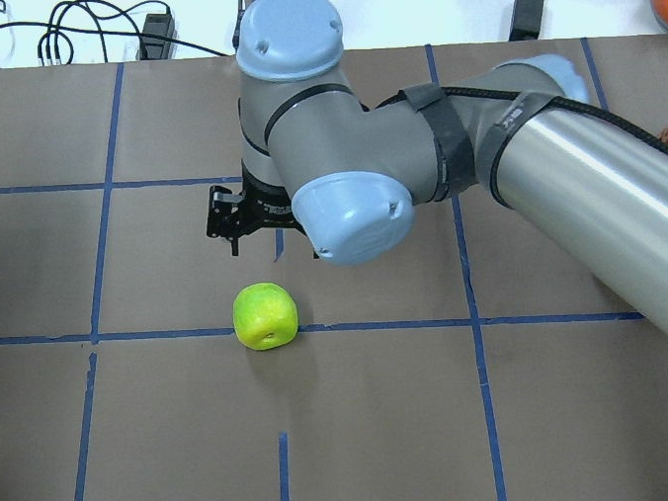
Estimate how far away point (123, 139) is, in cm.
102.6
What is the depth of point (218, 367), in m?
0.866
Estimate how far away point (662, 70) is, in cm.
102.5
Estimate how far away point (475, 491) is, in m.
0.787
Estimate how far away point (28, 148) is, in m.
1.035
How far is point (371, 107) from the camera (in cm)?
103.0
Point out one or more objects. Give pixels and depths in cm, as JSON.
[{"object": "black cables bundle", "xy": [53, 35], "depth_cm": 118.9}]
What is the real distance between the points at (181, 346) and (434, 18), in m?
0.767
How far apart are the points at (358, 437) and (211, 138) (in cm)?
49.7
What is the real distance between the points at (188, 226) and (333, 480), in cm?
40.0
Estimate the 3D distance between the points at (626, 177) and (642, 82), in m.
0.780
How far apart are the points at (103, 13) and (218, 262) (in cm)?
61.1
